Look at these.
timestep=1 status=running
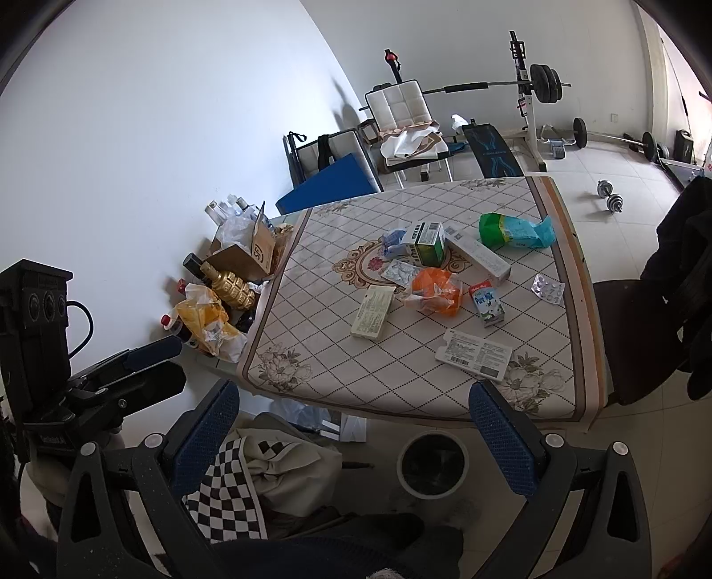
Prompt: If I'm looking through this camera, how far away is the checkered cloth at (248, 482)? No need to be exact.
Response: roughly 67 centimetres

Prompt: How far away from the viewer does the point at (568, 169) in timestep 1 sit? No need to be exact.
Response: roughly 148 centimetres

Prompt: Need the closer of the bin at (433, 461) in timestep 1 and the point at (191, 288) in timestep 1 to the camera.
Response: the point at (191, 288) in timestep 1

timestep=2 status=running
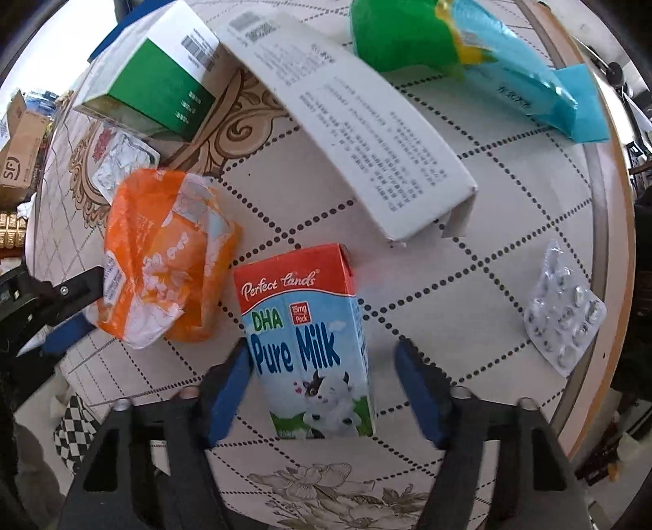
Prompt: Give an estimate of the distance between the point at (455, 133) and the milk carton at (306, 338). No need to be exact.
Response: roughly 13 centimetres

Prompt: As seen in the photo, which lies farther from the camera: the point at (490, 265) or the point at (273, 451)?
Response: the point at (273, 451)

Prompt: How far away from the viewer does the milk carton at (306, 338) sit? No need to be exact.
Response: roughly 10 centimetres

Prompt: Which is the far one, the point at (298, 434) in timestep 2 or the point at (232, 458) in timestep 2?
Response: the point at (232, 458) in timestep 2

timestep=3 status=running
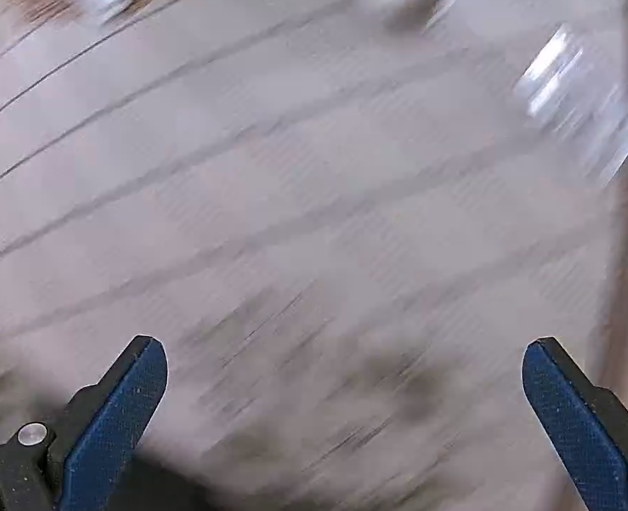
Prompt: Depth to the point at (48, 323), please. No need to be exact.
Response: roughly 24 centimetres

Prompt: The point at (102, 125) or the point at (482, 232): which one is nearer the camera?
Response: the point at (482, 232)

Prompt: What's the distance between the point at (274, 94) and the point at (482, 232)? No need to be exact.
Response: roughly 13 centimetres

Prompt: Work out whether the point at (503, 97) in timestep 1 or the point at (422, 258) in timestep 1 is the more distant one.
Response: the point at (503, 97) in timestep 1

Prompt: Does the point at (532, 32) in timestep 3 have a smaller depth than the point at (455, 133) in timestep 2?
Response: no

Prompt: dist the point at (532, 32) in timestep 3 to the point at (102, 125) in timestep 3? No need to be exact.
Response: roughly 26 centimetres

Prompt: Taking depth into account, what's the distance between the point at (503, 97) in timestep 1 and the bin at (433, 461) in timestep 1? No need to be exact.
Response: roughly 262 centimetres

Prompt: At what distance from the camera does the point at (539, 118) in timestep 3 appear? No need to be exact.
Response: roughly 19 centimetres

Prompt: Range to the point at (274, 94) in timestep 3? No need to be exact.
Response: roughly 22 centimetres

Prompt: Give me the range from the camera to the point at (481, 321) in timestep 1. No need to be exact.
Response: roughly 52 centimetres

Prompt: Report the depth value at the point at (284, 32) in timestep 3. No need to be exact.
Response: roughly 22 centimetres

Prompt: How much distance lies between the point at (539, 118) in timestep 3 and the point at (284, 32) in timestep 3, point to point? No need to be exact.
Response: roughly 15 centimetres

